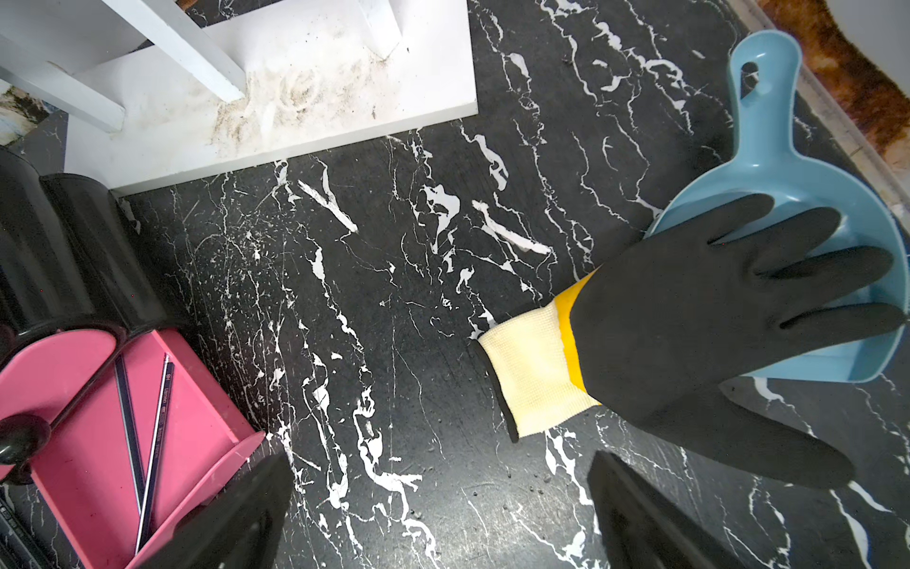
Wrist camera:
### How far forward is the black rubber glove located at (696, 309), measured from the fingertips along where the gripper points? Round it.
That'd be 11 cm.

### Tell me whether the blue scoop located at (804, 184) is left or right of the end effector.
From what I can see, right.

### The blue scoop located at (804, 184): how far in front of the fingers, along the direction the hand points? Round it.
I'd say 15 cm.

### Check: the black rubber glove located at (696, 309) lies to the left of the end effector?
no

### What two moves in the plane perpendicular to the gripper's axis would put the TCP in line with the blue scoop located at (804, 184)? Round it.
It's 23 cm to the right and 5 cm up.

